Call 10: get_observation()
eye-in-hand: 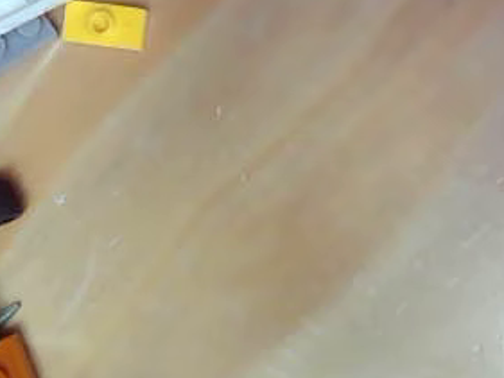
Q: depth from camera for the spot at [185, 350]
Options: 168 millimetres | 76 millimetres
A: 168 millimetres
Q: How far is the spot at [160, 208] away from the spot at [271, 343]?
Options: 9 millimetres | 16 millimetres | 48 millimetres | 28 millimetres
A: 48 millimetres
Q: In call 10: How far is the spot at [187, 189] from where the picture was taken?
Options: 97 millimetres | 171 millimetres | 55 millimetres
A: 171 millimetres
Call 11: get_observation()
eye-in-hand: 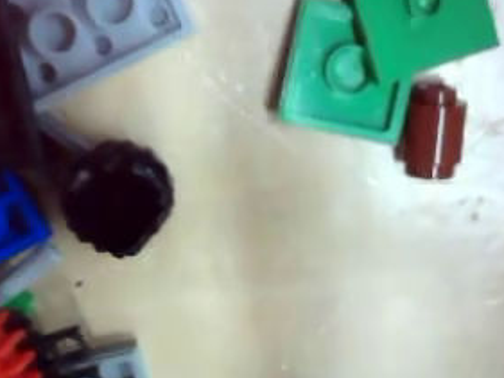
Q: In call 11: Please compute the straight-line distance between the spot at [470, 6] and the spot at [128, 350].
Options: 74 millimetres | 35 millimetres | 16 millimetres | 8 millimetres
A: 74 millimetres
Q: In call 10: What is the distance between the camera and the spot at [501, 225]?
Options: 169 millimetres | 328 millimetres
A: 169 millimetres
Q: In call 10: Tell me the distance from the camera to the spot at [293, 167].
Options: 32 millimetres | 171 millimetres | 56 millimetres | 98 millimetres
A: 171 millimetres
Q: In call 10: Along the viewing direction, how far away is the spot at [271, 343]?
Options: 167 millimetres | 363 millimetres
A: 167 millimetres
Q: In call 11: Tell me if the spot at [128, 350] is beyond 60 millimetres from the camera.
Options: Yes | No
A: Yes
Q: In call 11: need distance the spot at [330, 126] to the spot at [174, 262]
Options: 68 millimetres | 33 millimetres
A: 33 millimetres
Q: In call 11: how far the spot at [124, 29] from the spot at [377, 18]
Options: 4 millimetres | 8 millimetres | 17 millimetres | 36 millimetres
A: 36 millimetres
